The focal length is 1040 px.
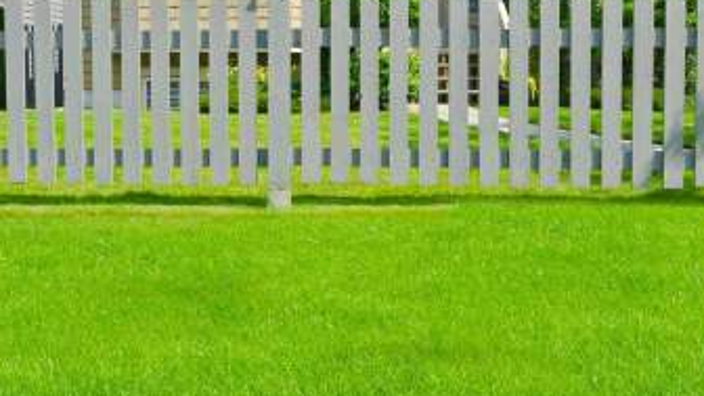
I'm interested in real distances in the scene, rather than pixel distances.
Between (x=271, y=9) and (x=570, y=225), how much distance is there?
2.21 m

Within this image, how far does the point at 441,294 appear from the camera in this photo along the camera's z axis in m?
4.06

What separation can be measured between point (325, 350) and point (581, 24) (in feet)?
10.5

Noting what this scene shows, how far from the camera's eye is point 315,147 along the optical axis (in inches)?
240

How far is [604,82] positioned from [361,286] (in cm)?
253

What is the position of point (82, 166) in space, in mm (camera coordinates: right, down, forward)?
(-1641, -192, 6278)

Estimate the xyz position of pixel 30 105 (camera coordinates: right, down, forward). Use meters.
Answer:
(-4.61, -1.32, 14.67)

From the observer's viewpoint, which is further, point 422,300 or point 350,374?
point 422,300

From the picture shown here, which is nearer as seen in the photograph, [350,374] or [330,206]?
[350,374]

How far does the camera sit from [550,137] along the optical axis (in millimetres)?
6120

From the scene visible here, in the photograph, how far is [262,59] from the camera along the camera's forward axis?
13.7 metres

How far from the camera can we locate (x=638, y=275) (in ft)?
14.0

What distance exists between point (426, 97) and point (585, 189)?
1.15 m

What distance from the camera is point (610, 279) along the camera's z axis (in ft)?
13.9

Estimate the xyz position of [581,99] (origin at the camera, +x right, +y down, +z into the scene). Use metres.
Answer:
(1.31, -0.57, 5.98)

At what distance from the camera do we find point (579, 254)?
454 centimetres

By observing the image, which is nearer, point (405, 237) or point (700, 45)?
point (405, 237)

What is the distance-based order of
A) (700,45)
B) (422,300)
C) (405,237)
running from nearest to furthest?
(422,300)
(405,237)
(700,45)

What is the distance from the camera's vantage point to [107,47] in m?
6.06

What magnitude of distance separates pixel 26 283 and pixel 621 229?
270cm

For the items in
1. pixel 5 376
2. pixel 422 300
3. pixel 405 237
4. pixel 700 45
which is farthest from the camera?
pixel 700 45

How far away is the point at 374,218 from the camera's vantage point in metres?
5.48

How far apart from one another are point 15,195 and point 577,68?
3567 millimetres
